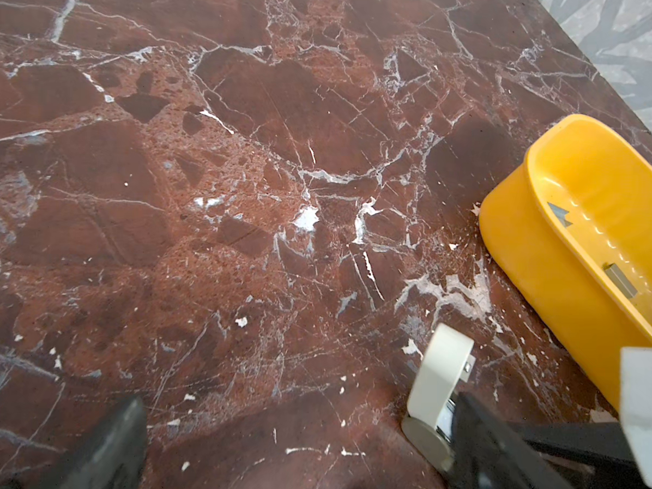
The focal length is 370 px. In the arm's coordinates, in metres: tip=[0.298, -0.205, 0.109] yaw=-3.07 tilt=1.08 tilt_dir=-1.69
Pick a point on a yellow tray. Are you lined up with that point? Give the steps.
Yellow tray: pixel (570, 276)
Going straight down, the gripper lands at: (223, 438)
Error right in the picture ≈ 0.200 m
Error up in the picture ≈ 0.079 m
Picture right, in the arm's axes = (cos(yaw), sin(yaw)) = (cos(-3.07), sin(-3.07)) = (-0.997, -0.072)
Picture up, in the arm's axes = (-sin(yaw), cos(yaw)) = (0.072, -0.997)
Move = error right × picture right + error up × picture up = 0.200 × (-0.997, -0.072) + 0.079 × (0.072, -0.997) = (-0.194, -0.093) m
New position = tip + move = (0.298, -0.205) + (-0.194, -0.093) = (0.104, -0.298) m
Distance to move = √((-0.194)² + (-0.093)²) = 0.215 m
Lined up (within 0.02 m)? 0.215 ≥ 0.02, so no
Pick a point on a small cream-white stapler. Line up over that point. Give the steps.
Small cream-white stapler: pixel (439, 376)
Going straight down, the gripper lands at: (223, 438)
Error right in the picture ≈ 0.084 m
Error up in the picture ≈ 0.019 m
Picture right, in the arm's axes = (cos(yaw), sin(yaw)) = (cos(-3.07), sin(-3.07)) = (-0.997, -0.072)
Picture up, in the arm's axes = (-sin(yaw), cos(yaw)) = (0.072, -0.997)
Move = error right × picture right + error up × picture up = 0.084 × (-0.997, -0.072) + 0.019 × (0.072, -0.997) = (-0.082, -0.025) m
New position = tip + move = (0.298, -0.205) + (-0.082, -0.025) = (0.216, -0.230) m
Distance to move = √((-0.082)² + (-0.025)²) = 0.086 m
Lined up already (within 0.02 m)? 0.086 ≥ 0.02, so no
